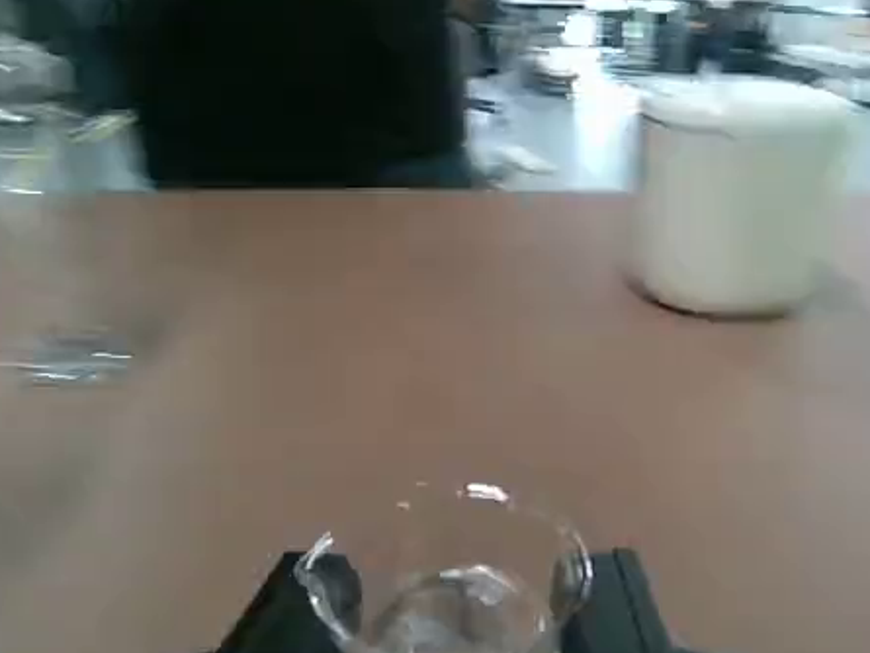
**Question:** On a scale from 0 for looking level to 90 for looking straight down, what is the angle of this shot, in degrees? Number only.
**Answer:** 26

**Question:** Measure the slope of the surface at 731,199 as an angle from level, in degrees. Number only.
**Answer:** 85

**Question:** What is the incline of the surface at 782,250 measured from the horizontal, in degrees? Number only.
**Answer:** 87

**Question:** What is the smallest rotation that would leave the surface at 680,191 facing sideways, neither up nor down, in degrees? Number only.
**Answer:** 6

